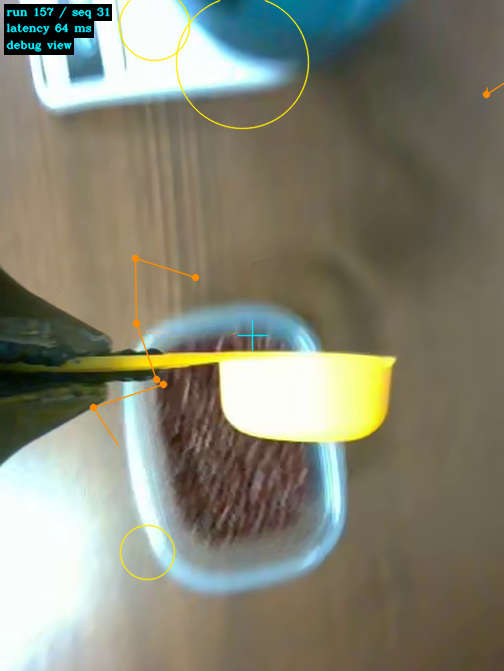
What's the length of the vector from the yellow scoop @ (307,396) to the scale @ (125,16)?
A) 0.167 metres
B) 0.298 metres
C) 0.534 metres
B
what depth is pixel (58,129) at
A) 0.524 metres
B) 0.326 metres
B
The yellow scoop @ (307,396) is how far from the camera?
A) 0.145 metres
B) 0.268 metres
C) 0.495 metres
A
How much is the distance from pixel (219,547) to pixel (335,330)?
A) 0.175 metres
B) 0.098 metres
A
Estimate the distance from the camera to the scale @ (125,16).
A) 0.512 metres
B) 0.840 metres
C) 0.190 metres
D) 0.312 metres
D
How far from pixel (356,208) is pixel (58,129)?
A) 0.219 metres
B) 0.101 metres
A
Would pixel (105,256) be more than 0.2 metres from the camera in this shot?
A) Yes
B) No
A
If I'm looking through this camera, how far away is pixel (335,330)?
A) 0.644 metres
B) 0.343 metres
B
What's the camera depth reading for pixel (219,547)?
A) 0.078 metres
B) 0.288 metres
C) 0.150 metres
B
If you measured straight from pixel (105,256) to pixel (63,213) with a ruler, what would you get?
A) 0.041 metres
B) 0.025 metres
A
